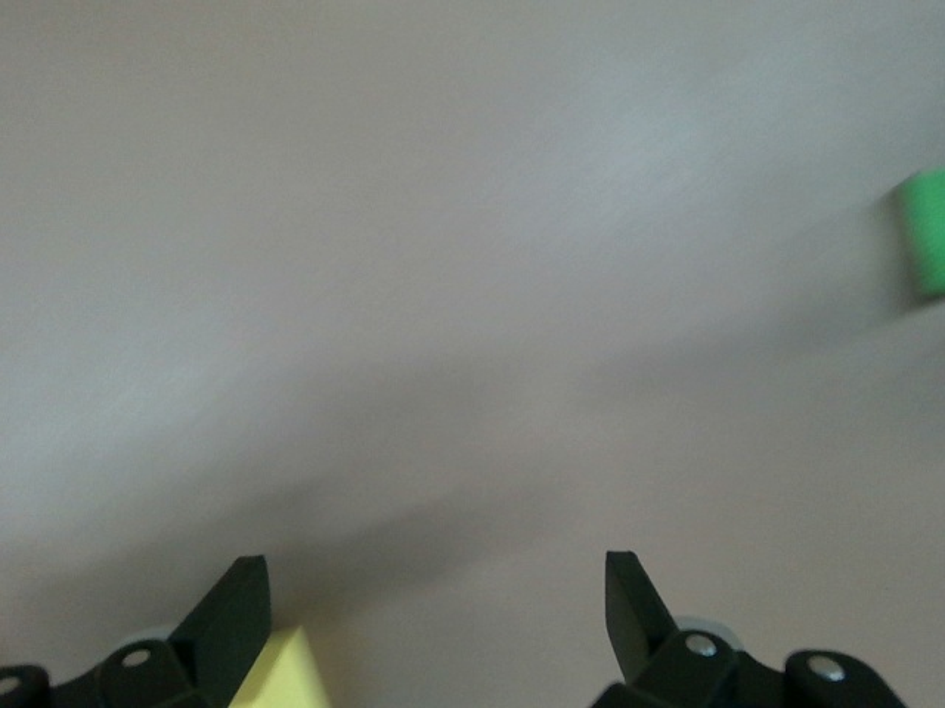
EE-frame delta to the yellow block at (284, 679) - Left: 0.093 m, down: 0.133 m and forward: 0.133 m
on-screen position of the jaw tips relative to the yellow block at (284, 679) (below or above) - Above
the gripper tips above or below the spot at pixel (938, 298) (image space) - Below
